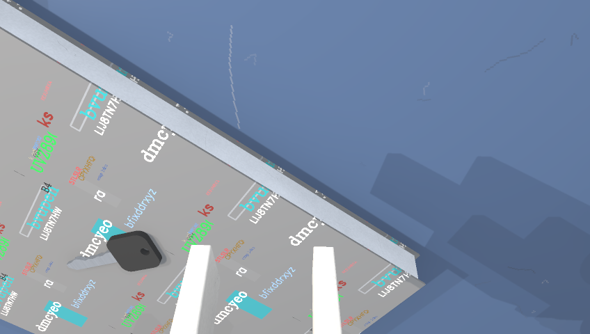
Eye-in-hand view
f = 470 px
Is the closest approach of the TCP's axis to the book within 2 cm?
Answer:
No.
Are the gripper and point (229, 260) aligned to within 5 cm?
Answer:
No.
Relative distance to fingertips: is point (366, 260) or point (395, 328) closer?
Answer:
Point (366, 260).
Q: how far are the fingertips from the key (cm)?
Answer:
10 cm.
